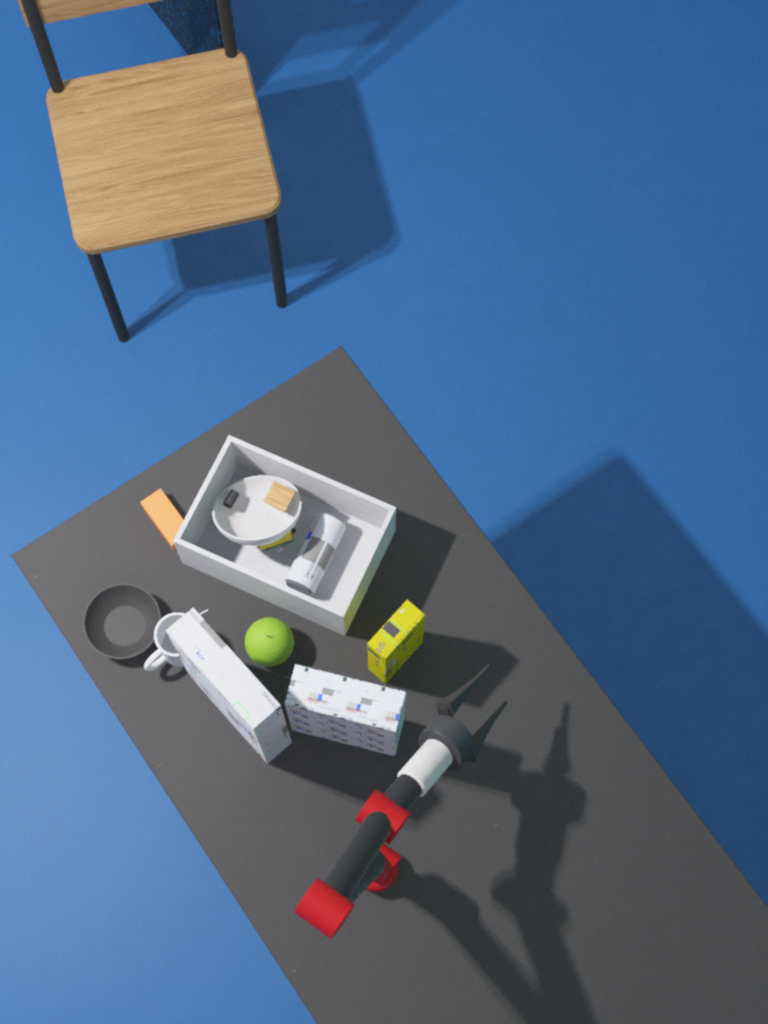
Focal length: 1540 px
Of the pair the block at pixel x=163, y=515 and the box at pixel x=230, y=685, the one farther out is the block.
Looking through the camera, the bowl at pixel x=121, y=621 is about 2.54 meters away.
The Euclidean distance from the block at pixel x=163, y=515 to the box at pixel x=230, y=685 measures 0.46 meters.
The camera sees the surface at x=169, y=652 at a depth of 2.53 meters.
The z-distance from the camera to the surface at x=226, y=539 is 2.59 meters.
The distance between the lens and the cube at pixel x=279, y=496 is 2.49 meters.
